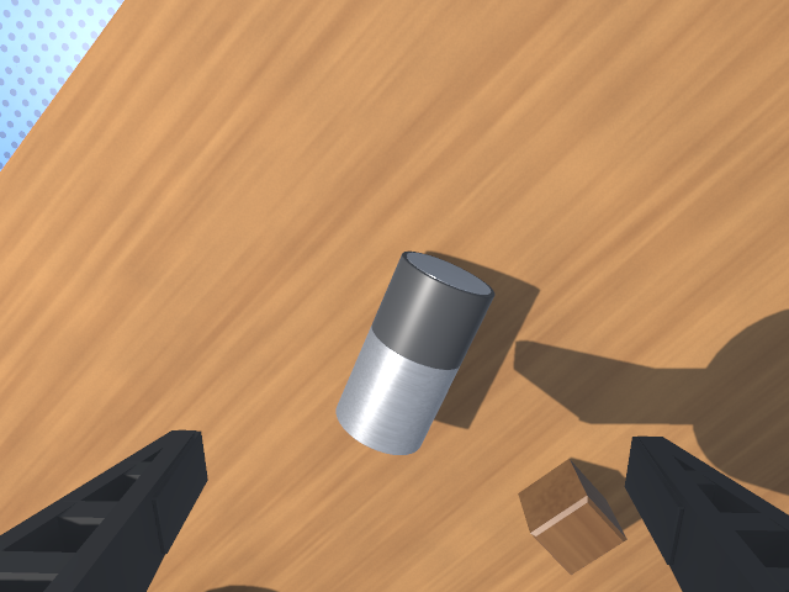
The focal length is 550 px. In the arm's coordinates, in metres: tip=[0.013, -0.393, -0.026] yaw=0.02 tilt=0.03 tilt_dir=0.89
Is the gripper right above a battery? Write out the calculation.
Battery: pixel (412, 353)
Going straight down, the gripper lands at: (409, 324)
Gap right in the picture: about 0.001 m
Gap up in the picture: about -0.009 m
Picture right, in the arm's axes = (cos(yaw), sin(yaw)) = (cos(0.02), sin(0.02)) = (1.000, 0.020)
Picture up, in the arm's axes = (-sin(yaw), cos(yaw)) = (-0.020, 1.000)
Move = gap right * picture right + gap up * picture up = 0.001 * (1.000, 0.020) + (-0.009) * (-0.020, 1.000) = (0.001, -0.009) m
Goal = tip + move = (0.013, -0.393) + (0.001, -0.009) = (0.014, -0.402) m
Length of the move = sqrt(0.001^2 + (-0.009)^2) = 0.009 m
Lined up (within 0.02 m)? 0.009 < 0.02, so yes
